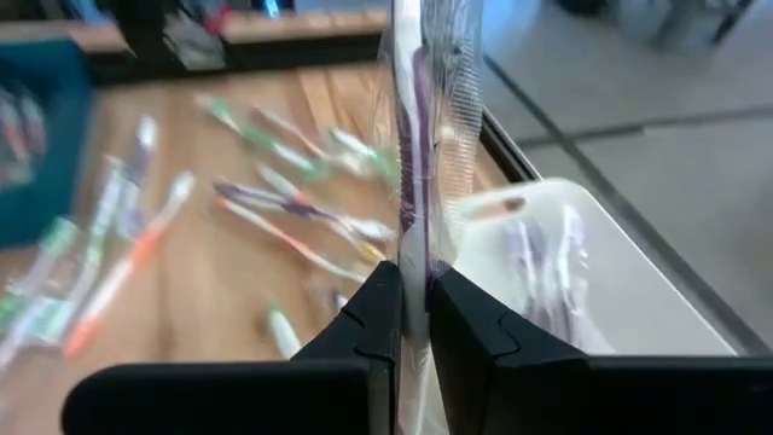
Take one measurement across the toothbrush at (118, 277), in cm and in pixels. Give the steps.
Real size ≈ 18.2 cm
Endpoints: (66, 354), (191, 173)
Size in pixels = sqrt((191 - 66)^2 + (354 - 173)^2) = 220 px
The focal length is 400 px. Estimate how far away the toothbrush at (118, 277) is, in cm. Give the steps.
Distance = focal length * real size / size in pixels = 400 * 18.2 / 220 = 33.1 cm
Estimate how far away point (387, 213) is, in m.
0.38
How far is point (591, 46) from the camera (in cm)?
260.0
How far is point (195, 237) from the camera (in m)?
0.35
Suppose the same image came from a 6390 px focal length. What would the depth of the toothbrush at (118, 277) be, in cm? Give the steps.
Distance = focal length * real size / size in pixels = 6390 * 18.2 / 220 = 528.6 cm
